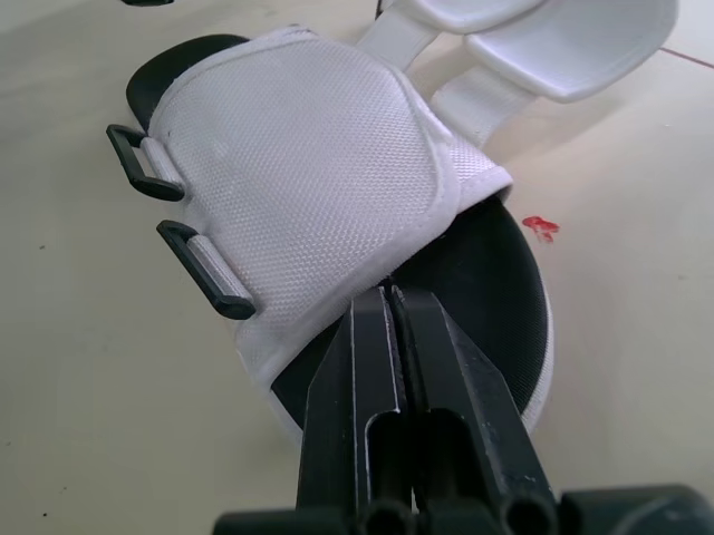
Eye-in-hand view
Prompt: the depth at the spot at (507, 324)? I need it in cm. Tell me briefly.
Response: The camera is 10.3 cm from the spot at (507, 324).

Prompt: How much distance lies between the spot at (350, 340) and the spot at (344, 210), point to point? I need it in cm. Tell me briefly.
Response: They're about 4.4 cm apart.

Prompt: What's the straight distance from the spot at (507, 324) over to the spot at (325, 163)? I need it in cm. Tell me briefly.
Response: Somewhere around 6.3 cm.

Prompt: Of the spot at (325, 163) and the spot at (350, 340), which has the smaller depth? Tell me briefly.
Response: That would be the spot at (350, 340).

